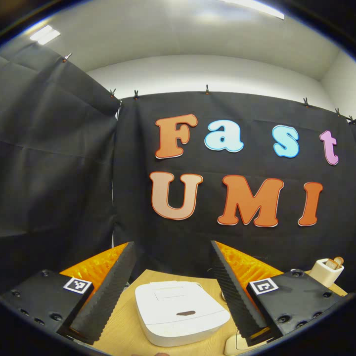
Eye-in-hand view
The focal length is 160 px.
Q1. What distance is the spot at pixel x=81, y=175 from the camera at, in inches?
A1. 28.9

Q2. camera to the spot at pixel x=88, y=174 distance pls
I need it in inches.
A2. 30.9

Q3. 20 inches — is the spot at pixel x=85, y=109 closer than that to the camera? True or false?
A3. False.

Q4. What depth does the camera see the spot at pixel x=201, y=263 at, in inches?
A4. 28.4

Q5. How far off is the spot at pixel x=181, y=211 from whoever took this picture, in inches?
A5. 31.0

Q6. The spot at pixel x=181, y=228: less than 70 inches from camera? True or false?
A6. True.

Q7. Please give distance of the spot at pixel x=85, y=109 from the spot at pixel x=181, y=228. I need it in inches.
A7. 35.4

